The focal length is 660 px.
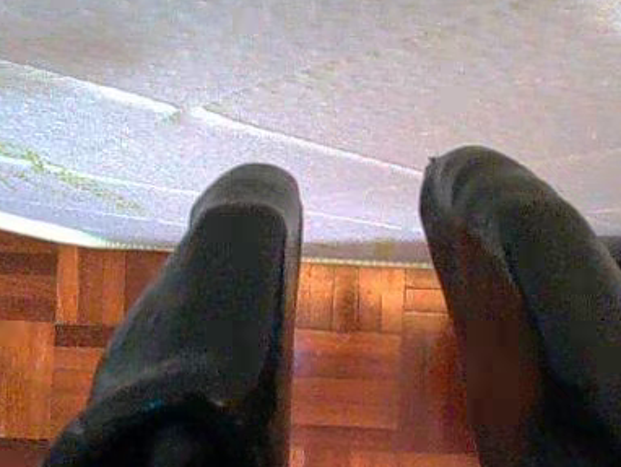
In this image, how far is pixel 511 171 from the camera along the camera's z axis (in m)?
0.104

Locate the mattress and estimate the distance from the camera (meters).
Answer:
(329, 51), 0.149 meters

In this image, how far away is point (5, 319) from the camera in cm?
75.4

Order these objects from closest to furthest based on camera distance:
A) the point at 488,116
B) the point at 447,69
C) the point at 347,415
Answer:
the point at 447,69 → the point at 488,116 → the point at 347,415

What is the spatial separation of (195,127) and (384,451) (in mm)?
581

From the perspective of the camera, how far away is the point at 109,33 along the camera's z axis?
15.0cm

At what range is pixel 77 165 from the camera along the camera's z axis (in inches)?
11.53

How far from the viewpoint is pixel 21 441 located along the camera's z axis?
740 millimetres

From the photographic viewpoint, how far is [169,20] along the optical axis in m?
0.141

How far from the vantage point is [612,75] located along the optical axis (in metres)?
0.155

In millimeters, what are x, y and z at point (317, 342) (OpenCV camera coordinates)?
(9, 122, 731)

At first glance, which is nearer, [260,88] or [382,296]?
[260,88]

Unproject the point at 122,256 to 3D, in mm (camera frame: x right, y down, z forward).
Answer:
(-206, 26, 746)

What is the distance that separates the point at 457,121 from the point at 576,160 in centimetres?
6.4

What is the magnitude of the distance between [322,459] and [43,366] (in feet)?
1.072

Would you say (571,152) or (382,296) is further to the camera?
(382,296)

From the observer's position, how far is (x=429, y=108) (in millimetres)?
186

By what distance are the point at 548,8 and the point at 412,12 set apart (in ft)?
0.083
